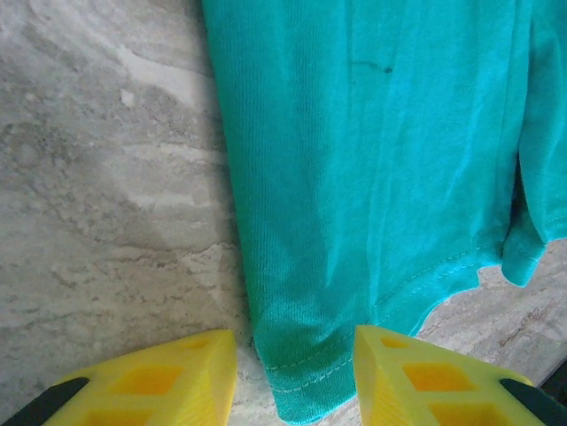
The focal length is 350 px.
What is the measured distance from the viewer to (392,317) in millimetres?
115

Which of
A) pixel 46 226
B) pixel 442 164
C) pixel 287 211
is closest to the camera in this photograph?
pixel 46 226

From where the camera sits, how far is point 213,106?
73mm

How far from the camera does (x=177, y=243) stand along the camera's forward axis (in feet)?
0.251

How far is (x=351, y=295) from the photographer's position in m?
0.101

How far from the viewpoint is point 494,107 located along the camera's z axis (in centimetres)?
12.1

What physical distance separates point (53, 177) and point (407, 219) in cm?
9.6

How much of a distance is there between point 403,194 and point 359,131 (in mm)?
29

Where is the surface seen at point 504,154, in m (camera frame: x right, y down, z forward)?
(0.082, -0.022, 0.130)

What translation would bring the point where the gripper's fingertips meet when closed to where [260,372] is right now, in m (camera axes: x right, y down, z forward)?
(-0.009, 0.011, 0.007)

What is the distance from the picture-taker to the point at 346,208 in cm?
9.5

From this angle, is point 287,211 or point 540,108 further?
point 540,108

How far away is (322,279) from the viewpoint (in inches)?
3.65

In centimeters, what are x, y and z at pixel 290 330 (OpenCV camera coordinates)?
(0.1, 3.1, 9.1)

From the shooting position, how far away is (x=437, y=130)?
0.361 ft

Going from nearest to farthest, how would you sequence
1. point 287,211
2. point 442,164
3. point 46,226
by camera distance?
point 46,226
point 287,211
point 442,164

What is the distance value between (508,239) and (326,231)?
92 millimetres

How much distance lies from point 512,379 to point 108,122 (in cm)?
8.8

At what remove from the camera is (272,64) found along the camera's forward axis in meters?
0.072

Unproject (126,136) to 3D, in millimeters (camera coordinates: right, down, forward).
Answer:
(-31, -15, 65)

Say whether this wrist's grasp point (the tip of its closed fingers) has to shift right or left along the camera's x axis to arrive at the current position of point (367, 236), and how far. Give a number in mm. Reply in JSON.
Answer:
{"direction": "right", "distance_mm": 22}

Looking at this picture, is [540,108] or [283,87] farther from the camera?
[540,108]

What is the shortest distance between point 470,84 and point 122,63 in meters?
0.103

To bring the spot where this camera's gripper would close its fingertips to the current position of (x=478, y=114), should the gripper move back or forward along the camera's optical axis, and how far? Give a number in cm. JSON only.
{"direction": "forward", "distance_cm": 2.5}

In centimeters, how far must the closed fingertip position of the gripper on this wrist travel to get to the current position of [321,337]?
0.9

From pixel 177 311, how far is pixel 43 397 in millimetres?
28

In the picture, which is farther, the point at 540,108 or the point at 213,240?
the point at 540,108
